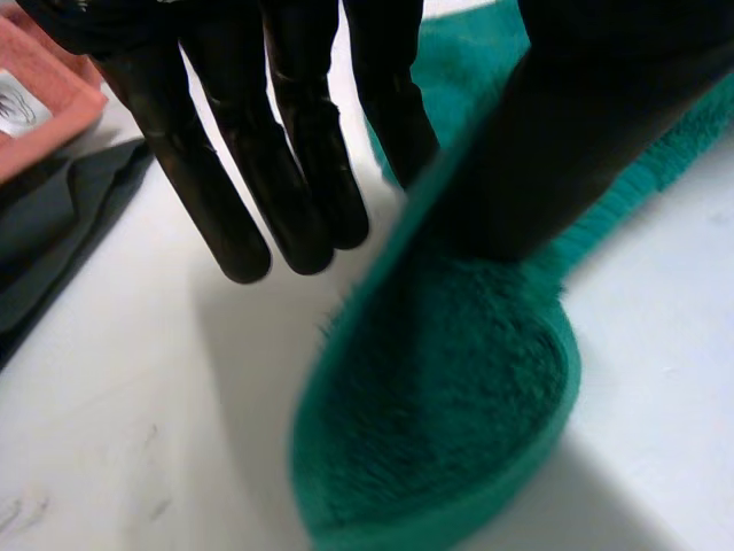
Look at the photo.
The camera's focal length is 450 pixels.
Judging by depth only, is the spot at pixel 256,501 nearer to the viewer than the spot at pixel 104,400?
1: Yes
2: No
1
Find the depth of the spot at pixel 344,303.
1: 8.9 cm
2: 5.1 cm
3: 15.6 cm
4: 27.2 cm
3
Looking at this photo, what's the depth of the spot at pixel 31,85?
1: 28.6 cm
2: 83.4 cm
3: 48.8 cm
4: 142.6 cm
1
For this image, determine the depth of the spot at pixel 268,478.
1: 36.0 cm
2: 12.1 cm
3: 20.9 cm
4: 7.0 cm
2
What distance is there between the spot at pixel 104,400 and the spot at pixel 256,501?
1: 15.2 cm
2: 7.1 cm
2
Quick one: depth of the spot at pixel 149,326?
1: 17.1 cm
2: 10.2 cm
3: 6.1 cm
1
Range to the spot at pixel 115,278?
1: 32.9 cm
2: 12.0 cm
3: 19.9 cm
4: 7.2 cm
3
